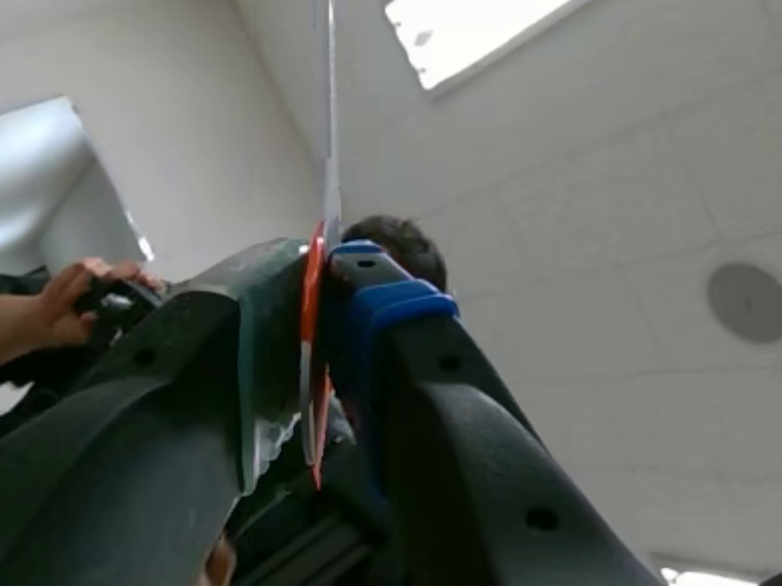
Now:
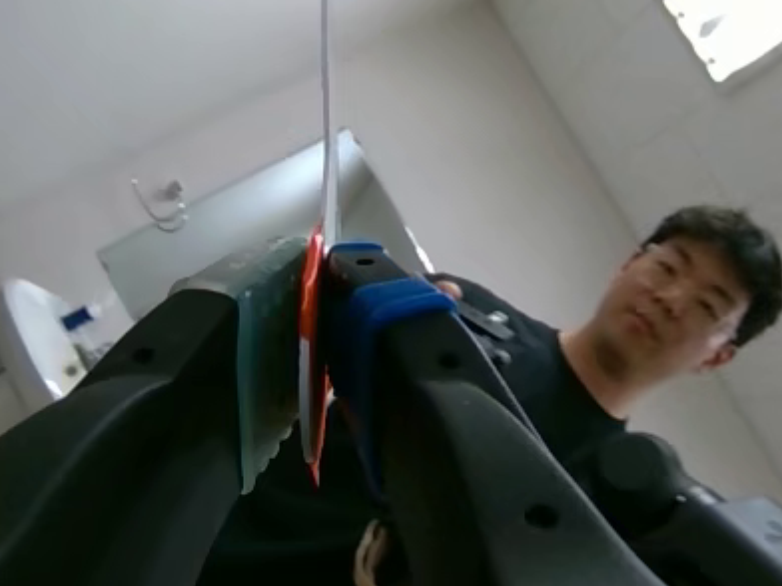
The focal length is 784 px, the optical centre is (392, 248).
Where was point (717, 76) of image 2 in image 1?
[426, 85]
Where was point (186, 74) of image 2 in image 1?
out of view
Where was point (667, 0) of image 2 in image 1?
[388, 9]
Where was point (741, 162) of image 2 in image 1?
[443, 166]
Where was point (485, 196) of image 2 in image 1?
[208, 180]
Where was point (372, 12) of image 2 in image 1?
out of view
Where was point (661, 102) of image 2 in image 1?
[378, 104]
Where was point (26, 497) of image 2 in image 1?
on the gripper
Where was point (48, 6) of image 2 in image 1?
out of view
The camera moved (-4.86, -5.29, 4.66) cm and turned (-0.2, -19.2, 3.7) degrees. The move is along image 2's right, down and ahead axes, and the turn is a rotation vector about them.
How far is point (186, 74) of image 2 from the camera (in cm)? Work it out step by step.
Match in image 1: out of view, so can't triangulate
Estimated depth ≈ 213.4 cm
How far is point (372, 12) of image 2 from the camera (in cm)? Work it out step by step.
Match in image 1: out of view, so can't triangulate
Estimated depth ≈ 236.7 cm
